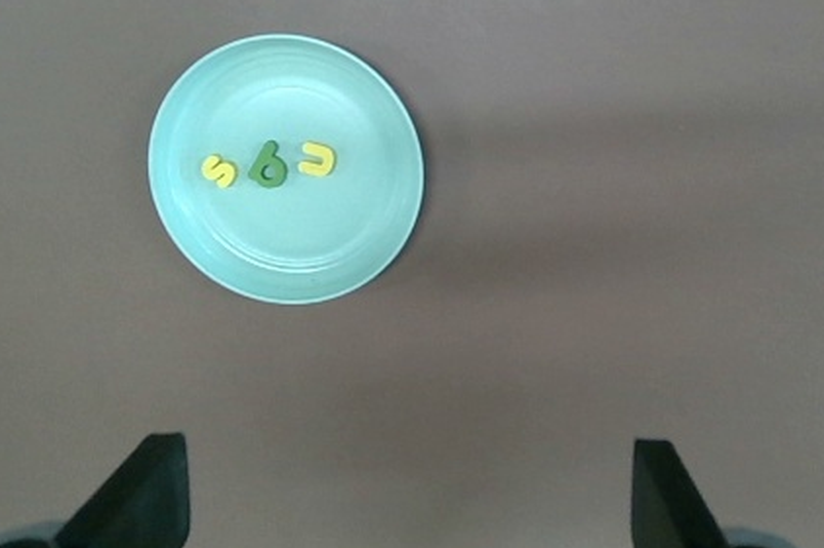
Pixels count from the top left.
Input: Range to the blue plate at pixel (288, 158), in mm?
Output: 562 mm
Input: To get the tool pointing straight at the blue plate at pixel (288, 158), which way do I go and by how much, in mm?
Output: left: 119 mm, then up: 31 mm
